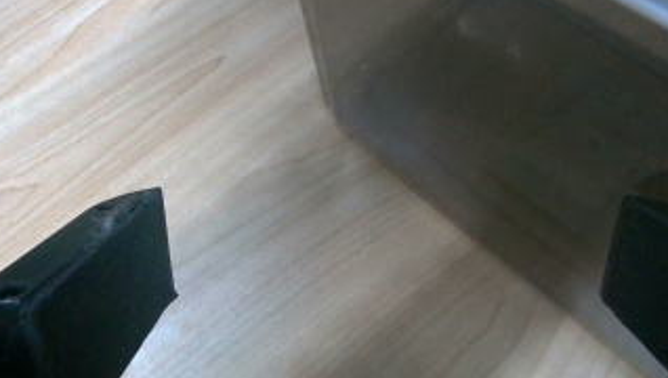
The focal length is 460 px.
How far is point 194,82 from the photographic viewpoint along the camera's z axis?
20.0 cm

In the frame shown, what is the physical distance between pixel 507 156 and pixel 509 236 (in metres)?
0.05

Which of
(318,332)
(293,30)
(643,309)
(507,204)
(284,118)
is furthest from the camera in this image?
(293,30)

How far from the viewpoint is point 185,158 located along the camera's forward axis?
0.603ft

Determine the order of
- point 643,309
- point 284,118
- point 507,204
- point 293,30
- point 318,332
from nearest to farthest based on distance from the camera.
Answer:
point 643,309 → point 507,204 → point 318,332 → point 284,118 → point 293,30

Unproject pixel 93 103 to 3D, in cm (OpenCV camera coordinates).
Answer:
(-10.3, -3.7, 19.7)

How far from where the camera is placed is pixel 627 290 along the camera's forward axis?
0.08m

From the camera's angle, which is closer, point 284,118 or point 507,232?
point 507,232

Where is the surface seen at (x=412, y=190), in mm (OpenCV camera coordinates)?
(30, 0, 174)

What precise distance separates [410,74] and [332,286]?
0.08 meters

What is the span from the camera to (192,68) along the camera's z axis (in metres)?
0.20

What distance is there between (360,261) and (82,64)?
0.507 ft

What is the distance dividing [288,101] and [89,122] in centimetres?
8.5

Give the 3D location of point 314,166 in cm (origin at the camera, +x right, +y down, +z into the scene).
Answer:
(-0.8, -0.9, 18.0)

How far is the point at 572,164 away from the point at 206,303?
0.12m

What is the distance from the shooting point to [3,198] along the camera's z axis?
17.9 cm

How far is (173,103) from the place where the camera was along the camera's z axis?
196mm

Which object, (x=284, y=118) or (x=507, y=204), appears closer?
(x=507, y=204)

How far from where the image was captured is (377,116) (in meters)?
0.16

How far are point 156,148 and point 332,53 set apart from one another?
0.274ft

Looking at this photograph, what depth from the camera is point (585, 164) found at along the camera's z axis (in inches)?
3.64

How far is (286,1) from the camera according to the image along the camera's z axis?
0.721 feet
